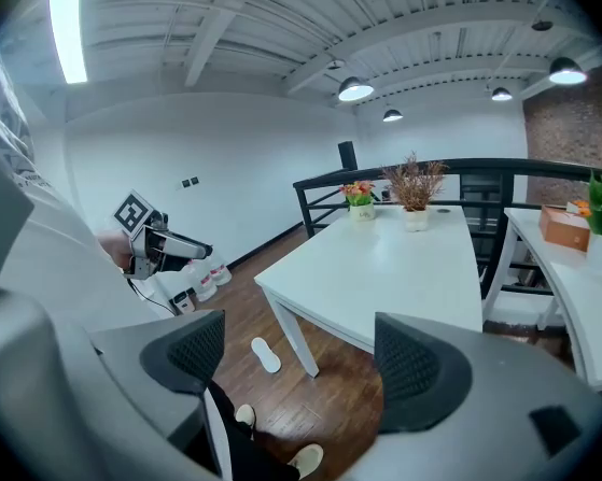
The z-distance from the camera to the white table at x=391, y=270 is 0.404 metres.
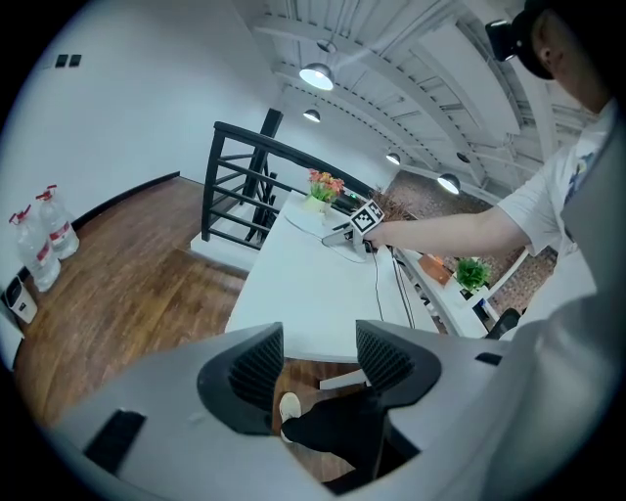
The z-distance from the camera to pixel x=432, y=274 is 0.823 metres.
